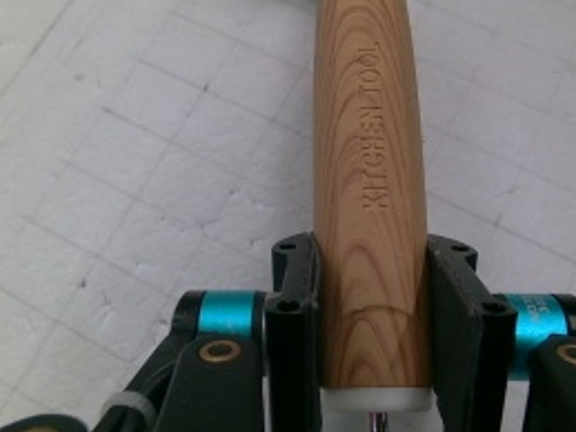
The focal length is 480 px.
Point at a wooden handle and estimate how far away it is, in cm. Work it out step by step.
Pixel: (370, 223)
Edges: (315, 187), (424, 184)
Size in pixels = sqrt((424 - 315)^2 + (187 - 184)^2) = 109 px
Physical size ≈ 2.0 cm
Distance = focal length * physical size / size in pixels = 480 * 2.0 / 109 = 8.8 cm
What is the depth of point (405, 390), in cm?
7.7
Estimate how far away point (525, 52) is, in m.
0.148
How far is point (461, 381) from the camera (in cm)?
6.9
